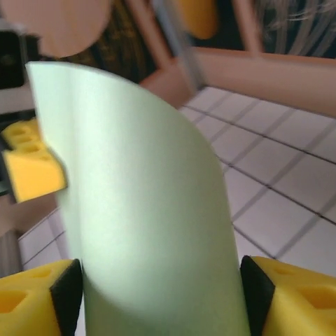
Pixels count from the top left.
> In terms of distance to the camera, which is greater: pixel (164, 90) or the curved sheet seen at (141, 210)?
Pixel (164, 90), I'd say.
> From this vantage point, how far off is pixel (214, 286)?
I'd say 7.3 cm.
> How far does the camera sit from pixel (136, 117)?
Somewhere near 7.6 cm.
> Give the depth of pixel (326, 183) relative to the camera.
It's 46.7 cm away.
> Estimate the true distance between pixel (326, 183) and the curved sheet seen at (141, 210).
It's about 47.7 cm.
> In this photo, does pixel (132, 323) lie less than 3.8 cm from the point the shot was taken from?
no
